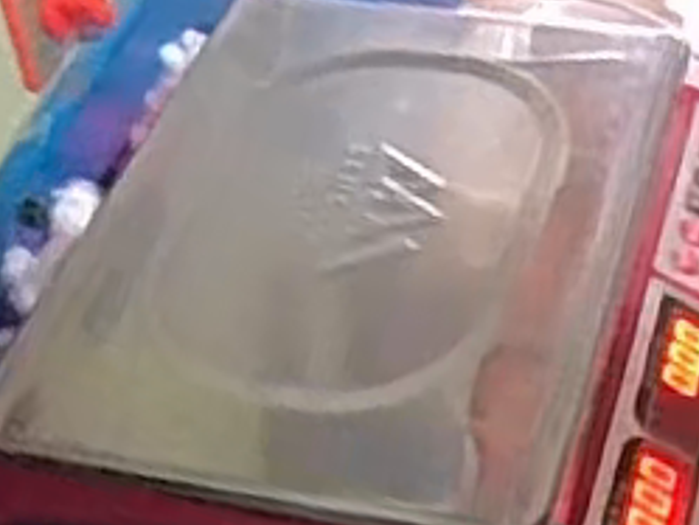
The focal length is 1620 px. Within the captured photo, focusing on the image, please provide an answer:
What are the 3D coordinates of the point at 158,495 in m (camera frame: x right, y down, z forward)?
(-0.070, 0.086, 0.616)

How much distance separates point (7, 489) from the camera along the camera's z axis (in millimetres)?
639

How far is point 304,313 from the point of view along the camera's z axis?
804 mm

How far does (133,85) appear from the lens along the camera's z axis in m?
0.809

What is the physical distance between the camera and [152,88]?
2.674 feet

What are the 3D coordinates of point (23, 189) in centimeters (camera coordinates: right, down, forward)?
(-14.1, -3.2, 71.8)

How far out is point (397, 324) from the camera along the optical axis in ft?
2.645

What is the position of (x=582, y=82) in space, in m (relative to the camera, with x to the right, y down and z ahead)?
(0.106, -0.081, 0.726)

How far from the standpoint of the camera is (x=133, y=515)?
0.627 m

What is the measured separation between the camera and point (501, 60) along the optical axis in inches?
28.60

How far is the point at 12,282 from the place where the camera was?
0.677 meters

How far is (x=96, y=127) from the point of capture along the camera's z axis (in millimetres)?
788
